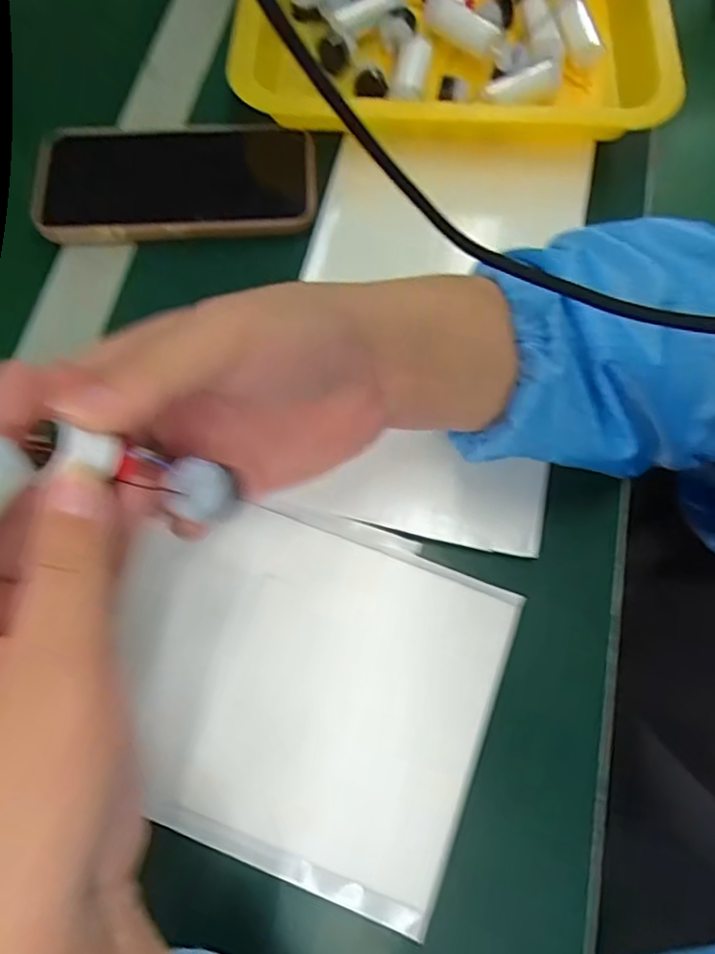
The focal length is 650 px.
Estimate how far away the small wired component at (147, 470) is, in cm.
20.9
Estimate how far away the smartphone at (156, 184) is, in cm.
39.4
